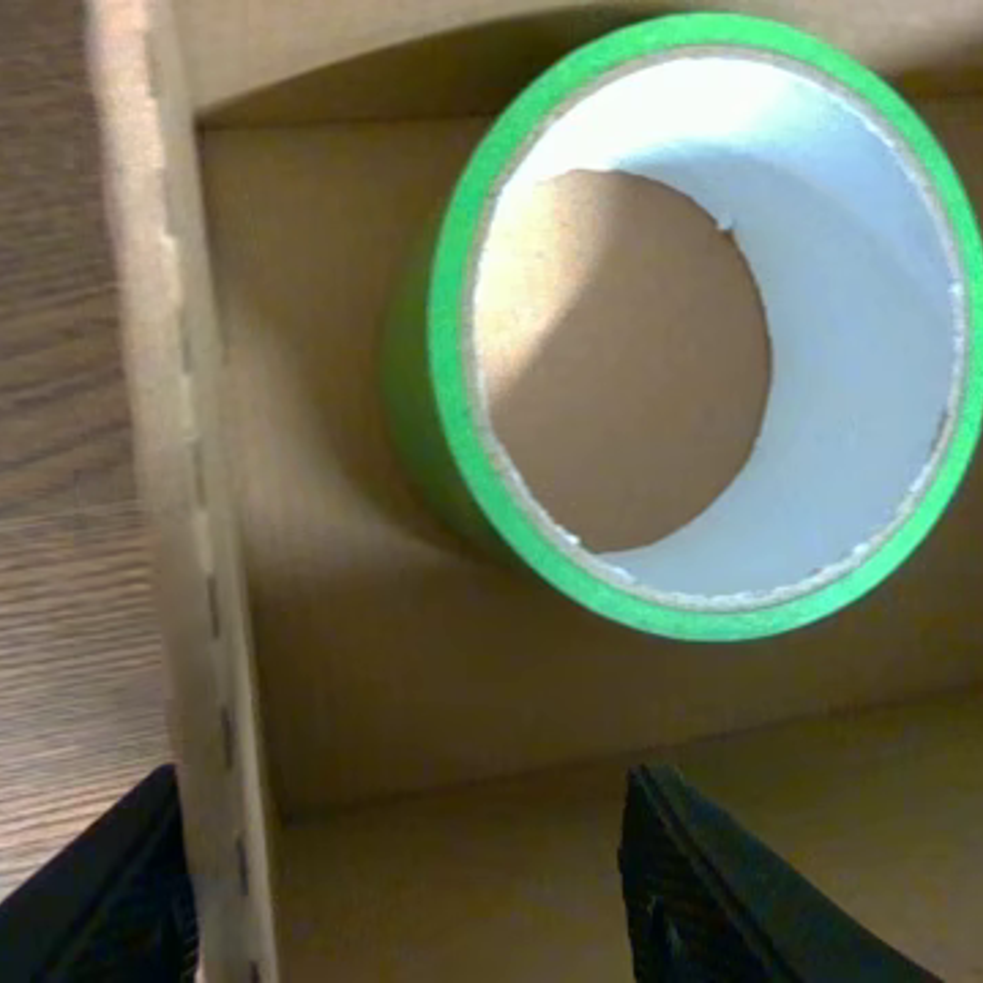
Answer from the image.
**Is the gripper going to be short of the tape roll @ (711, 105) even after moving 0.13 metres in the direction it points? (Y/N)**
N

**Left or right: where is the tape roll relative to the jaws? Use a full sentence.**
To center on the tape roll, the arm must translate right.

